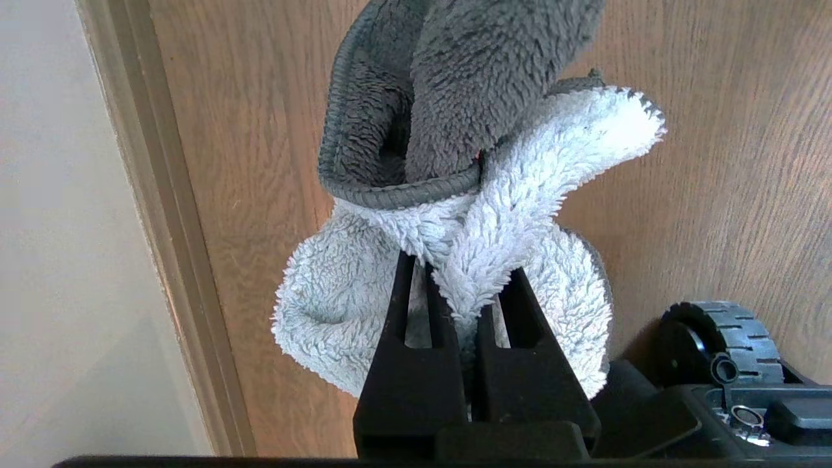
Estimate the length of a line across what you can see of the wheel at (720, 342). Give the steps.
Physical span ≈ 12.5 cm
Opposite edges: (655, 344), (772, 341)
Apparent span = √((772 - 655)² + (344 - 341)²) = 117 px
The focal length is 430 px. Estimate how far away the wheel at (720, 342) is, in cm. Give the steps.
Depth = focal length × physical span / apparent span = 430 × 12.5 / 117 = 45.9 cm
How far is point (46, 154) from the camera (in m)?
0.305
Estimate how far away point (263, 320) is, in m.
0.552
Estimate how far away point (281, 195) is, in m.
0.481
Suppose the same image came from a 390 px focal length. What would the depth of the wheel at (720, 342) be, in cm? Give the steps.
Depth = focal length × physical span / apparent span = 390 × 12.5 / 117 = 41.7 cm
